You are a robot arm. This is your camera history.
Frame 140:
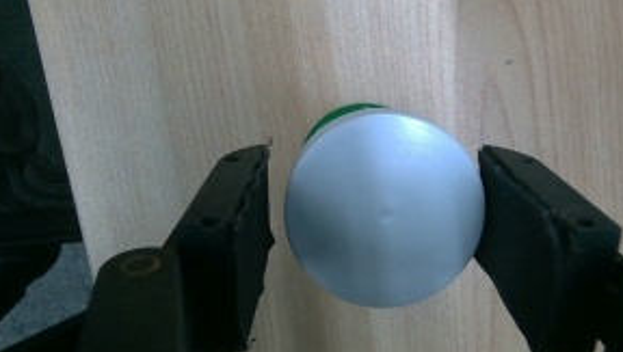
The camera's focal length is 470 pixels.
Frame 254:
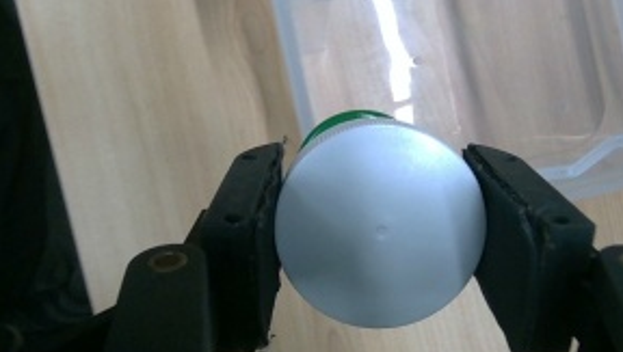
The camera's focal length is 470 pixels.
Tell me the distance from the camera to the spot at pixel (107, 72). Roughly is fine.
28 cm
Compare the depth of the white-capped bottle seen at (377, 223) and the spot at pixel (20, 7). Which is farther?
the spot at pixel (20, 7)
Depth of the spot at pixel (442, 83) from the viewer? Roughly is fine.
27 cm
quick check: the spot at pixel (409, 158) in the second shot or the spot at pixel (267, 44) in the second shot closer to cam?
the spot at pixel (409, 158) in the second shot
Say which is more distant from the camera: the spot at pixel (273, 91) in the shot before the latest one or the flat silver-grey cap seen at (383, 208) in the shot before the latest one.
the spot at pixel (273, 91) in the shot before the latest one
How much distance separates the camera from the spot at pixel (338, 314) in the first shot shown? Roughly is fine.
15 cm
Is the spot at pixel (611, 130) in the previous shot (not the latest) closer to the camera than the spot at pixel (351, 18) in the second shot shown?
yes
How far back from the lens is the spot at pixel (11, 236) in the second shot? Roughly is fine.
35 cm
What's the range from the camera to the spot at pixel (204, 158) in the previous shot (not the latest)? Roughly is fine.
15 cm
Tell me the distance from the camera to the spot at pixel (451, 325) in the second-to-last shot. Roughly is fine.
15 cm
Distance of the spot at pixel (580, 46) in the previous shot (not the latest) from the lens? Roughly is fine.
14 cm
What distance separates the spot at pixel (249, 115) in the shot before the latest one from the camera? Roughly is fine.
14 cm
